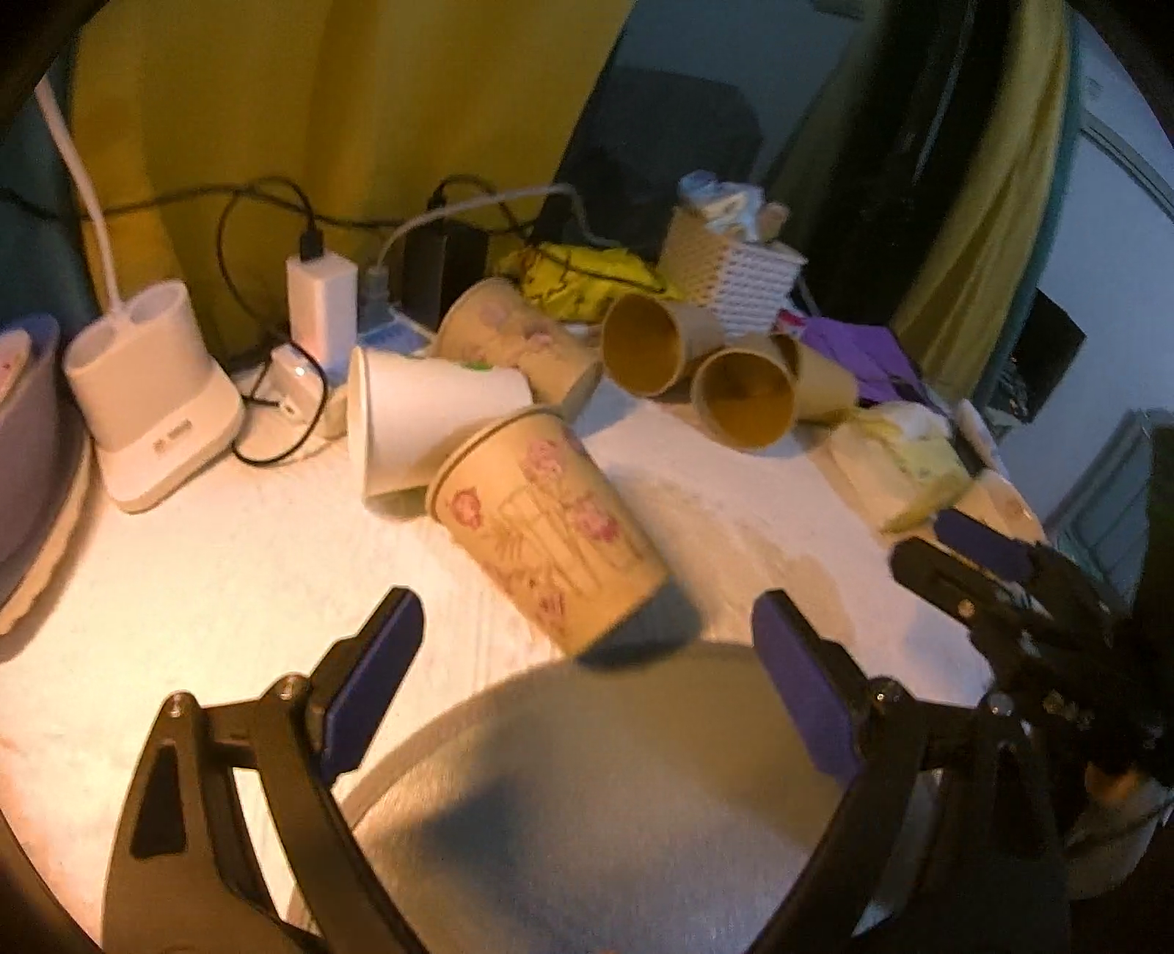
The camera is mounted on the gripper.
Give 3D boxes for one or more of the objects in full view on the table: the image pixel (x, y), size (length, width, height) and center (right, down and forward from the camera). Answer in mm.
- brown paper cup: [523, 496]; [84, 50, 66]; [-18, 29, 173] mm

